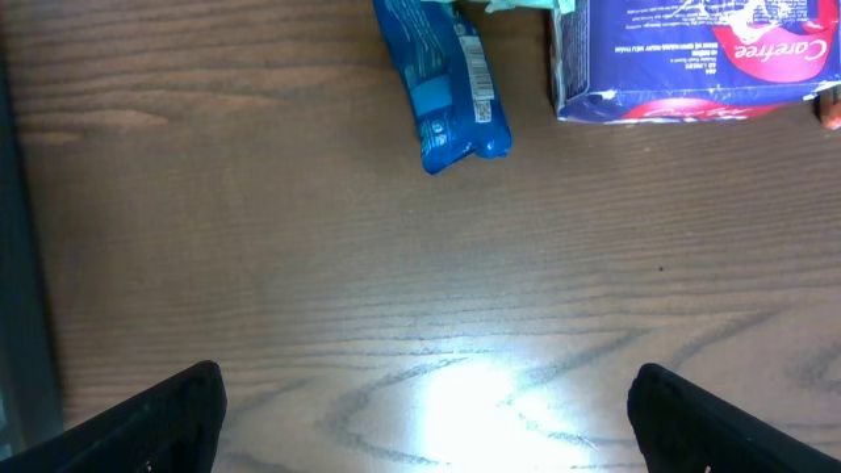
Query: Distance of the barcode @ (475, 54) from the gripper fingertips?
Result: 19.3 centimeters
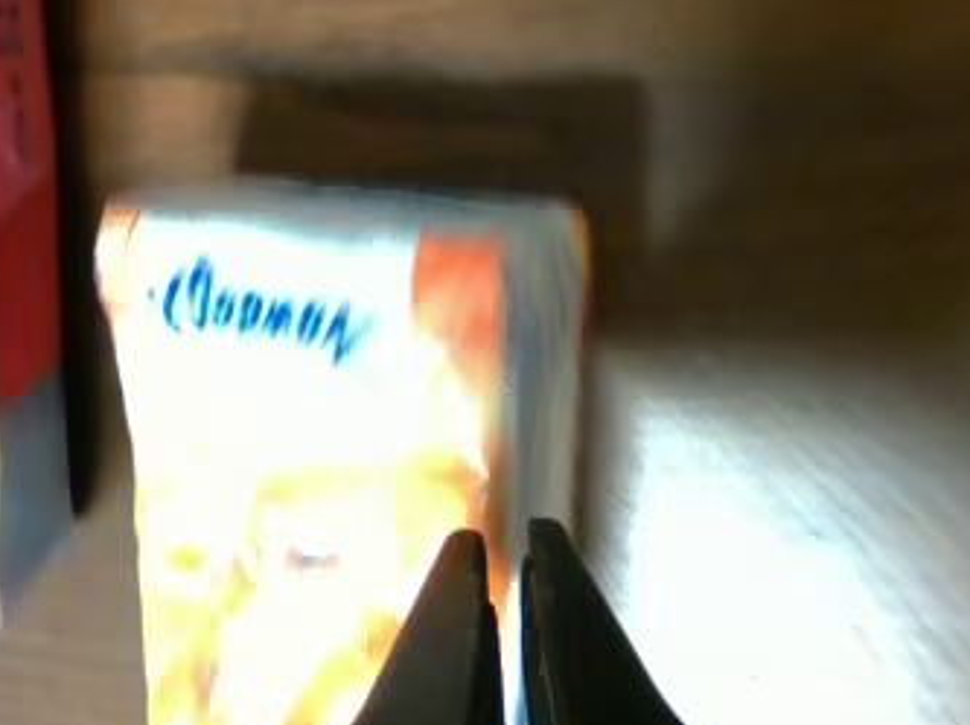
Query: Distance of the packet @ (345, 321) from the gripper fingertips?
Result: 3.2 centimeters
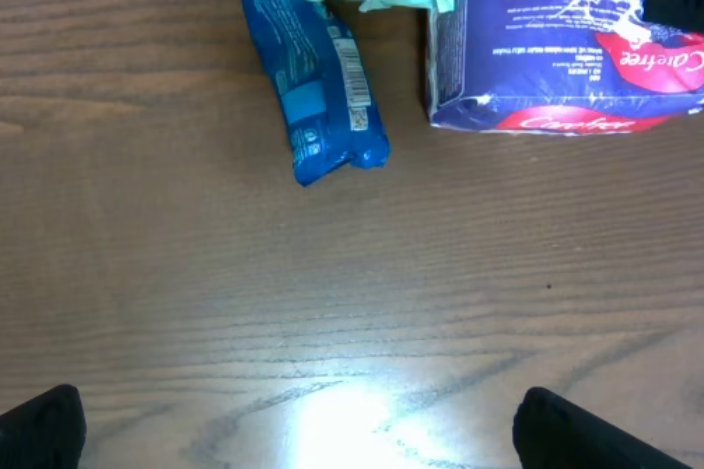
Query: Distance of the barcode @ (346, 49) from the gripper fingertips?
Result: 19.6 centimeters
